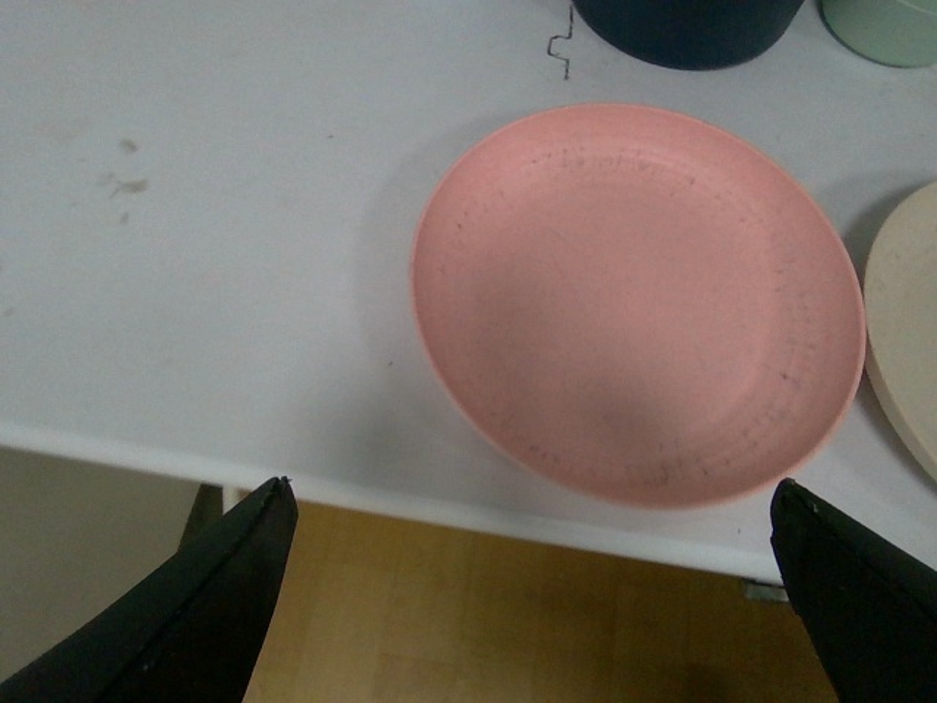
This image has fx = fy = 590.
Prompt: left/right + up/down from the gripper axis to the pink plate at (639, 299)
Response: Right: 82 millimeters and down: 58 millimeters

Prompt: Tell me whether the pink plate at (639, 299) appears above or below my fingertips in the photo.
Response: Above

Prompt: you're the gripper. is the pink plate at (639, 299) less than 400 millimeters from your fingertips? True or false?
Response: True

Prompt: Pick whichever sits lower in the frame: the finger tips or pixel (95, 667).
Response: Pixel (95, 667)

